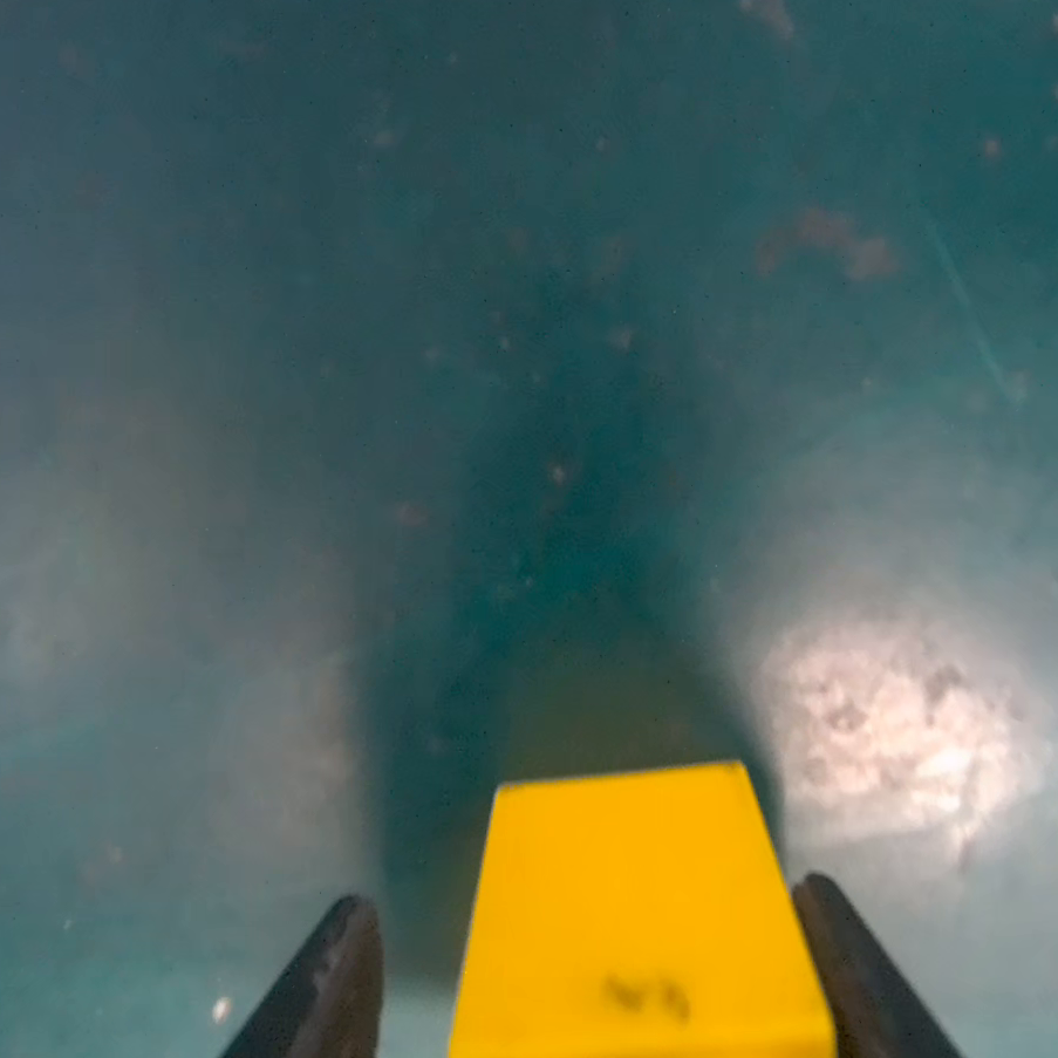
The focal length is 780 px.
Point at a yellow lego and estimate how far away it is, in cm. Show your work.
Location: (640, 994)
Endpoints: (469, 935), (801, 935)
Size in pixels = 801 − 469 = 332 px
True size ≈ 3.1 cm
Depth = focal length × true size ÷ size in pixels = 780 × 3.1 ÷ 332 = 7.3 cm
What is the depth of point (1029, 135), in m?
0.086
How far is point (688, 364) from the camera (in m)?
0.091
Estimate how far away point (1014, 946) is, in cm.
10.4
